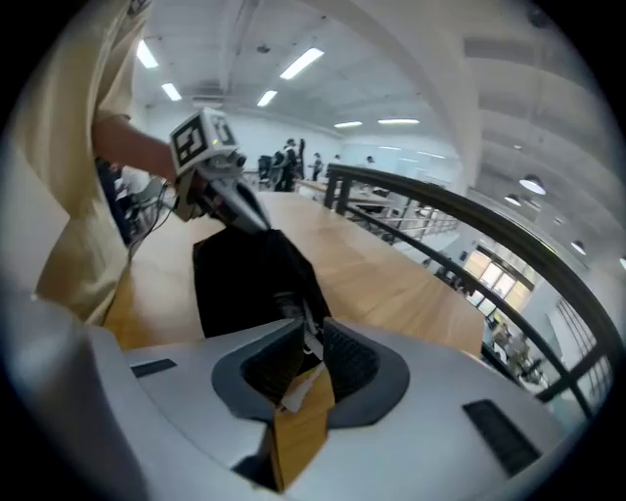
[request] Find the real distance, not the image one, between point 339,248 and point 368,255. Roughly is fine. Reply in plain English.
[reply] About 9 centimeters, straight-line.
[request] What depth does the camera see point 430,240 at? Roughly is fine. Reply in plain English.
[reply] 289 centimeters or so.
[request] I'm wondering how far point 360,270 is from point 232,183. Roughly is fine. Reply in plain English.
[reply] They're about 33 centimeters apart.
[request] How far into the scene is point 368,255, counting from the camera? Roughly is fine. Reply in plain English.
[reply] It's about 43 centimeters away.
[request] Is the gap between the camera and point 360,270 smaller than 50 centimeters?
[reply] yes
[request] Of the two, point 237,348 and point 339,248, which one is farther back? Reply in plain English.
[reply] The more distant is point 339,248.
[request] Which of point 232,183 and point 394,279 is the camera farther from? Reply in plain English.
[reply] That would be point 394,279.
